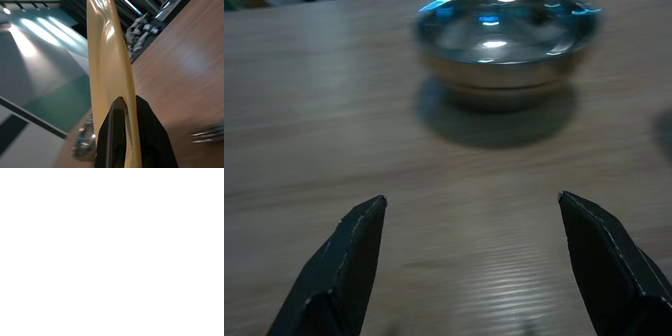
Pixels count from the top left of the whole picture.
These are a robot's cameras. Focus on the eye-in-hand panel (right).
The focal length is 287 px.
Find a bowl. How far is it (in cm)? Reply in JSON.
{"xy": [504, 38], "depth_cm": 27.9}
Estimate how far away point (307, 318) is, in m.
0.062
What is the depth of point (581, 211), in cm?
8.7
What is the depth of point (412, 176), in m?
0.215
